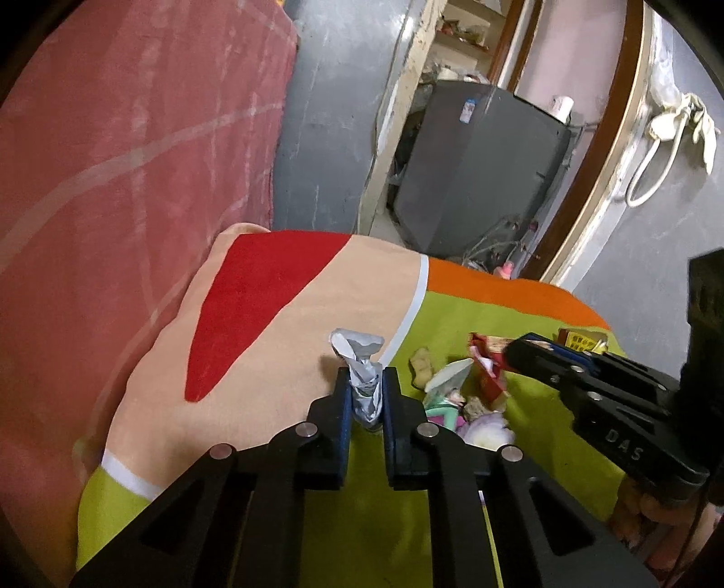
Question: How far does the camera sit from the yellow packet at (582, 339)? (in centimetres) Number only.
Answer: 19.6

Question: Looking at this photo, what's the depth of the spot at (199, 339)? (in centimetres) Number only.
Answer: 13.1

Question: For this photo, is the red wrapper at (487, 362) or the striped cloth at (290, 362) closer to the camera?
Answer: striped cloth

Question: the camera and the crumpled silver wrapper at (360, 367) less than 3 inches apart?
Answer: no

